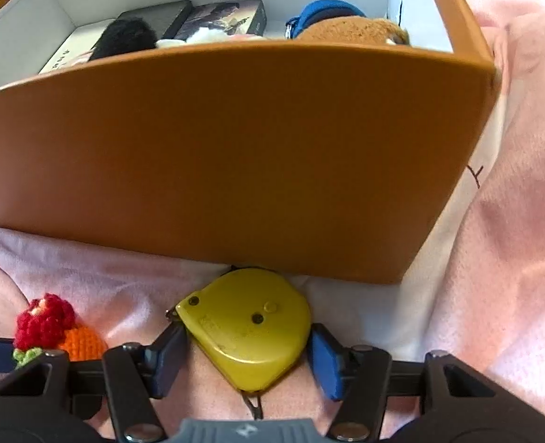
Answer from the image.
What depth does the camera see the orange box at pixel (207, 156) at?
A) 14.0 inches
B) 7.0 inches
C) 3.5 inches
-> C
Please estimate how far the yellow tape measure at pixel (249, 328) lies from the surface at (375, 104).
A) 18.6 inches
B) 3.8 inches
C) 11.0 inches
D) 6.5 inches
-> B
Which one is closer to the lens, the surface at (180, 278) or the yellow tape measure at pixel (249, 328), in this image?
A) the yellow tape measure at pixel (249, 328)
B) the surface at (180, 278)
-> A
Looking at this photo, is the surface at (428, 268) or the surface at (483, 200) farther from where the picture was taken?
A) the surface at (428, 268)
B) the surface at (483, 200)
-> A
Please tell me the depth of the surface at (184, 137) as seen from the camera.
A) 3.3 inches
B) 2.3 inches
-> A
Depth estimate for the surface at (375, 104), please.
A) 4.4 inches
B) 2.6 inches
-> B
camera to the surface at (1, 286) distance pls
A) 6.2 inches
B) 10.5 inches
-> A
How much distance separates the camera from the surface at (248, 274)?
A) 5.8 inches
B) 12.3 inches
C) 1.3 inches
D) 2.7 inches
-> A
